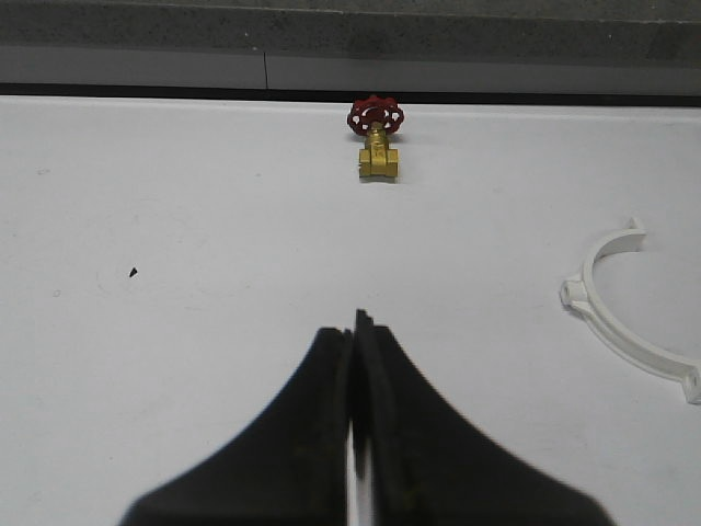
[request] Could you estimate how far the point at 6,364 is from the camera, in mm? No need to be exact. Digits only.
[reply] 345
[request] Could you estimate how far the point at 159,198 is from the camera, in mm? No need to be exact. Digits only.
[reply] 452
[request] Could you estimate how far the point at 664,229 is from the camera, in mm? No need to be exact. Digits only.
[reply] 451
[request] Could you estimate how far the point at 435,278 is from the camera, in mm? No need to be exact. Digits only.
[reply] 407
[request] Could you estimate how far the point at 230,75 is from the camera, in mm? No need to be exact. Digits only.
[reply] 540
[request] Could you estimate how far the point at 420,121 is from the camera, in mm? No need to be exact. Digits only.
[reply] 544
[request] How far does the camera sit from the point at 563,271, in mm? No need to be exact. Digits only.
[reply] 417
